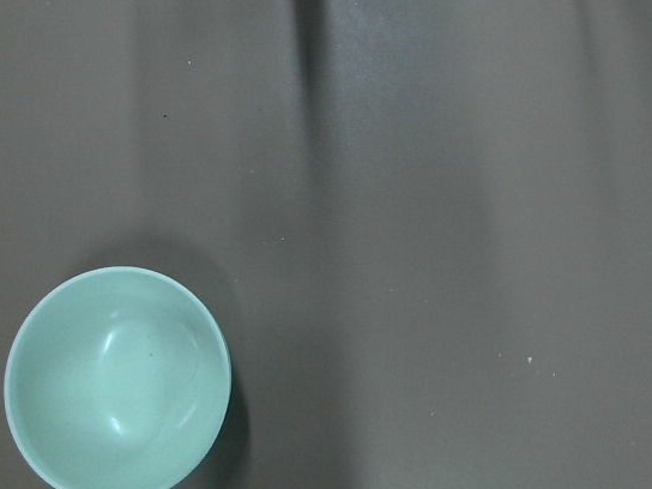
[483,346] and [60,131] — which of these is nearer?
[483,346]

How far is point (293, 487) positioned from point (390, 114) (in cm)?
26.1

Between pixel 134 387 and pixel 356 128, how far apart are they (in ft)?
0.766

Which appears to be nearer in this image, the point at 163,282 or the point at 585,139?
the point at 163,282

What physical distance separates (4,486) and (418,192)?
1.128 feet

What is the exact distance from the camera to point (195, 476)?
0.371 m

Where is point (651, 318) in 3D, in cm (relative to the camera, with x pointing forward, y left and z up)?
(36.0, -21.5, -4.9)

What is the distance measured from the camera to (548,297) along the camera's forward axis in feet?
1.205

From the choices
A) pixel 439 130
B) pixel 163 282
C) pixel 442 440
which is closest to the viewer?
pixel 163 282

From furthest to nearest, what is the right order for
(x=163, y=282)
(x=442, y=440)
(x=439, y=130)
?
(x=439, y=130) > (x=442, y=440) > (x=163, y=282)

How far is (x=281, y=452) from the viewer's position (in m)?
0.369

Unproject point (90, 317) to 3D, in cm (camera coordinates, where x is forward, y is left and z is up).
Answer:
(36.5, 15.3, -4.7)

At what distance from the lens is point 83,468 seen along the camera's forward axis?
34.4 centimetres

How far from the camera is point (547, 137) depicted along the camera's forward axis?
1.251 ft

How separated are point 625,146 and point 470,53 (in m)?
0.126

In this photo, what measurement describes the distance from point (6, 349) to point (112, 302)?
0.311 feet

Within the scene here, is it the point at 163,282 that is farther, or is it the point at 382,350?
the point at 382,350

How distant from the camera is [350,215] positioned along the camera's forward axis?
1.265ft

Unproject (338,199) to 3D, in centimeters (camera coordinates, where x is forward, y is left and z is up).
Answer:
(38.8, -0.9, 3.2)

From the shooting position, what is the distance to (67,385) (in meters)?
0.365

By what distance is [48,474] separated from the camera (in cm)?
32.8

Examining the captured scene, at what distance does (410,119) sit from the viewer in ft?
1.282

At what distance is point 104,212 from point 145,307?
0.080 metres
